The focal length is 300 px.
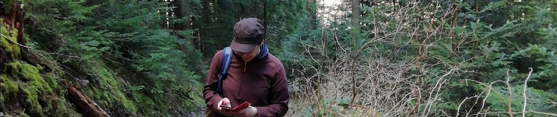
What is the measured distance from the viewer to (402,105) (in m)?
4.79

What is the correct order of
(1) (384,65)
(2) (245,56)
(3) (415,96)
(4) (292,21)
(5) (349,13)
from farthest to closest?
(4) (292,21) → (5) (349,13) → (1) (384,65) → (3) (415,96) → (2) (245,56)

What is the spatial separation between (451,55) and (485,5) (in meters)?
1.04

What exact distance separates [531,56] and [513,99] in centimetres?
125

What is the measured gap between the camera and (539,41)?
5.04 m

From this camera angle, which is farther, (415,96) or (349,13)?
(349,13)

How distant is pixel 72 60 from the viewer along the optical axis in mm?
3348

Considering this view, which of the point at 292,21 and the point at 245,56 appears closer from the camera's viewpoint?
the point at 245,56

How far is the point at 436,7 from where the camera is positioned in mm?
6094

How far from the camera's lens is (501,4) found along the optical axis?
5242 millimetres

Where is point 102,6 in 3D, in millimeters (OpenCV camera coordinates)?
(-2582, -762, 4402)

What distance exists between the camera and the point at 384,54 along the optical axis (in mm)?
6785

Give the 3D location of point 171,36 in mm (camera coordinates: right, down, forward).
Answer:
(-2066, -426, 5781)

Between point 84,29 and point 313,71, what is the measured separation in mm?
6697

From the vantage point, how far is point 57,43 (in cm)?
324

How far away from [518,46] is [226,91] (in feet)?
18.6

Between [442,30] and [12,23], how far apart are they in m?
6.51

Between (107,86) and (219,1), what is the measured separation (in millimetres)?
6769

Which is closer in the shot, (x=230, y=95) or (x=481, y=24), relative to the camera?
(x=230, y=95)

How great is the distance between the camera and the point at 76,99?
3098 millimetres

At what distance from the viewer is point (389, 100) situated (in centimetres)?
511

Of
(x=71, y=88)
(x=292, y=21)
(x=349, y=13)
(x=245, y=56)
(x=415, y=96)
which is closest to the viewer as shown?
(x=245, y=56)

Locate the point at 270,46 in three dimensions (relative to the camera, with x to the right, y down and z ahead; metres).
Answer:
(-0.31, -0.47, 11.39)
